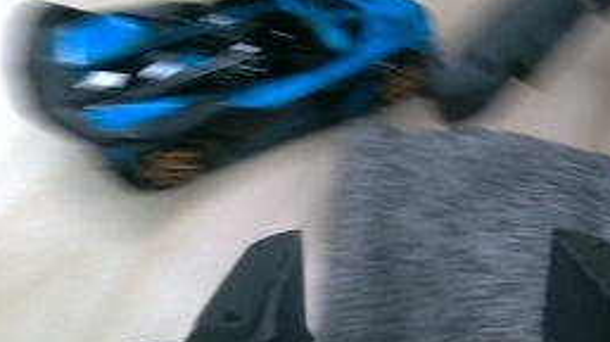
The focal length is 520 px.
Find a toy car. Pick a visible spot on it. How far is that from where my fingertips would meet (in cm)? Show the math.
Where the fingertips would meet: at (421, 272), depth ≈ 11.4 cm
Toy car: at (183, 84), depth ≈ 17.0 cm
Forward = object depth - fingertip depth = 17.0 - 11.4 = 5.6 cm
Right of the fingertips ≈ -7.4 cm
Down from the fingertips ≈ -5.8 cm
Total distance = sqrt(forward^2 + right^2 + down^2) = sqrt(5.6^2 + (-7.4)^2 + (-5.8)^2) = 10.9 cm
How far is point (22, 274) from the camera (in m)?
0.160
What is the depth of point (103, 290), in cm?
16.0
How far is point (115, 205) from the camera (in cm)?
17.6
